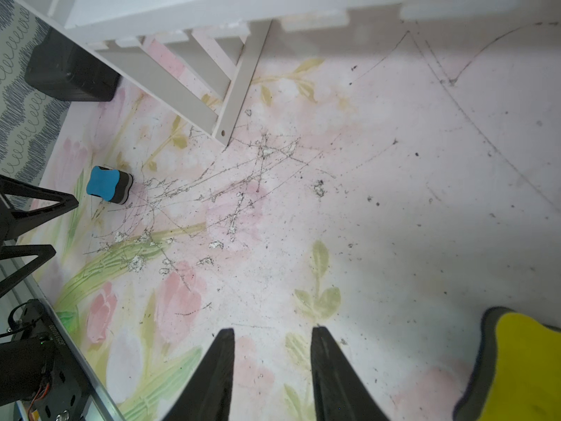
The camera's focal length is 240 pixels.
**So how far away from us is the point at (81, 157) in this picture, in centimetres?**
about 37.3 cm

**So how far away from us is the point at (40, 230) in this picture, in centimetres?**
about 38.9 cm

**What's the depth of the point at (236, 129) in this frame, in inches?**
about 9.6 in

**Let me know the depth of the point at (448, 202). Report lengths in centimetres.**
about 15.6 cm

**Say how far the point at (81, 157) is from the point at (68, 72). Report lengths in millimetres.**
about 121 mm

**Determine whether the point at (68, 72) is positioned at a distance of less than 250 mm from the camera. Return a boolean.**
false

